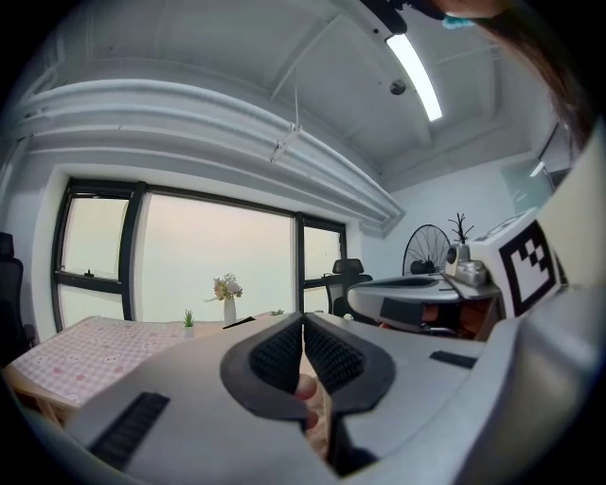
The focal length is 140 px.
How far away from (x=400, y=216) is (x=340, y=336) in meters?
3.08

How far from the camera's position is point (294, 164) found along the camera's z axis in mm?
1172

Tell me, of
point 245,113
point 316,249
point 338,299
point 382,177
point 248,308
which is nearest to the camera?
point 245,113

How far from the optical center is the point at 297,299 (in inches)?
62.76

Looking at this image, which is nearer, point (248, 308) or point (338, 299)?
point (248, 308)

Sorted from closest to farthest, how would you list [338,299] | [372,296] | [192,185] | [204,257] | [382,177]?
[372,296] → [192,185] → [204,257] → [338,299] → [382,177]

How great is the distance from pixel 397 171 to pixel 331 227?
203.8 cm

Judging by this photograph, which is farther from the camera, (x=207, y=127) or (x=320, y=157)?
(x=320, y=157)

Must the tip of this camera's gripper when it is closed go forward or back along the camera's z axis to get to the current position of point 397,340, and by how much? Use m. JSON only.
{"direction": "back", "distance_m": 0.056}

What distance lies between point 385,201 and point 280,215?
5.113ft

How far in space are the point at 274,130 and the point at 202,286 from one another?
1.40 meters

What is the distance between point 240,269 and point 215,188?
2.622 feet

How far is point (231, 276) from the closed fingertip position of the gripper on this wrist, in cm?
83.9

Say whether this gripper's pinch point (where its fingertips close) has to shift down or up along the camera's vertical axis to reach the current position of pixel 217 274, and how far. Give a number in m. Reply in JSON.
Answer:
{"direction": "down", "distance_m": 0.249}

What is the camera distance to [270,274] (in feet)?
5.03

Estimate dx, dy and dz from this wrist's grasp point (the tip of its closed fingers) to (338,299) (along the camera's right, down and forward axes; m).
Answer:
(0.383, 0.580, 1.372)

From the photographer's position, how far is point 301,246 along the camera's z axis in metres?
1.73

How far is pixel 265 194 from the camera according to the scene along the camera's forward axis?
1296 millimetres

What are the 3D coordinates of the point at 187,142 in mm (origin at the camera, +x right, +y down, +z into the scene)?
(-913, -787, 805)

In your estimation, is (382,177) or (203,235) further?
(382,177)

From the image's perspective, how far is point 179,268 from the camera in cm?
101.9

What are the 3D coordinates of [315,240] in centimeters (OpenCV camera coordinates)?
(17.9, -2.8, 196.4)

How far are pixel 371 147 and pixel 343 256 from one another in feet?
7.34

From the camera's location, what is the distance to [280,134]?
2.798 feet

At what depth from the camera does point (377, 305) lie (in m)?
0.12

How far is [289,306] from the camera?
1.60 meters

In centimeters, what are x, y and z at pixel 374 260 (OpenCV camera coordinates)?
(125.6, 33.1, 234.4)
